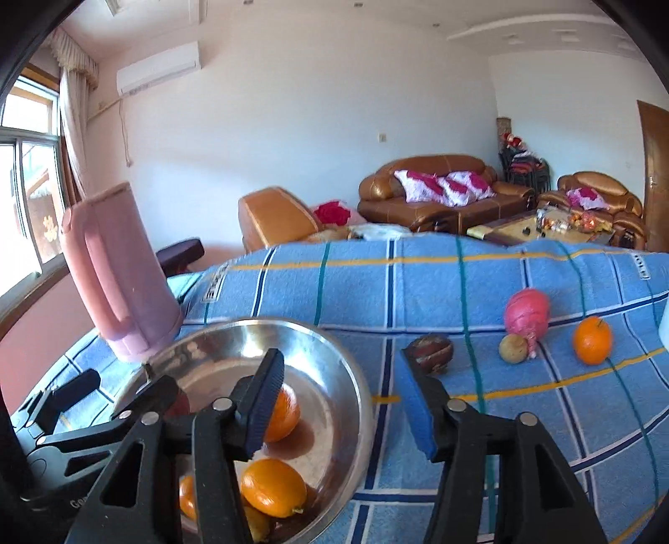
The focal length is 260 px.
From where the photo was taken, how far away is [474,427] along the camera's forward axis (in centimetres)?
6.4

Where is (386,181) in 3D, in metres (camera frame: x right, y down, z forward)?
(0.464, -1.017, 2.273)

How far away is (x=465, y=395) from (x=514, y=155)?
158.35 inches

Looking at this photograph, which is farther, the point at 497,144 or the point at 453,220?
the point at 497,144

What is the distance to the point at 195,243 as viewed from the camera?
1.654 m

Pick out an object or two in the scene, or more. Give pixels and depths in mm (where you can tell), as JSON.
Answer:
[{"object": "small yellowish fruit", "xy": [513, 347], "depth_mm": 177}, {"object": "pink fruit", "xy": [527, 312], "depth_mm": 181}, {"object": "orange", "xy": [592, 340]}, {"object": "brown fruit", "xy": [431, 354], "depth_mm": 182}]

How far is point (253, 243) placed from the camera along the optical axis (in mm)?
1466

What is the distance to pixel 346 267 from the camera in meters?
0.290

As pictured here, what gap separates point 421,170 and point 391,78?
121.4 centimetres

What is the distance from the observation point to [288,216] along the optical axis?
3.857 feet

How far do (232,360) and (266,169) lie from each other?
2.263 metres

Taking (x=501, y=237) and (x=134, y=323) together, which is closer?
(x=134, y=323)

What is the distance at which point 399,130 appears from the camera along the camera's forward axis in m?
2.457

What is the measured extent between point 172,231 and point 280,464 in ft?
7.959

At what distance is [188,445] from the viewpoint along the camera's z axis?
2.47 inches

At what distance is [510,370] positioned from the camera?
17.7 centimetres

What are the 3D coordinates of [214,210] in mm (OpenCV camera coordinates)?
(-1107, -699, 2059)

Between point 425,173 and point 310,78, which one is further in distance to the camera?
point 425,173
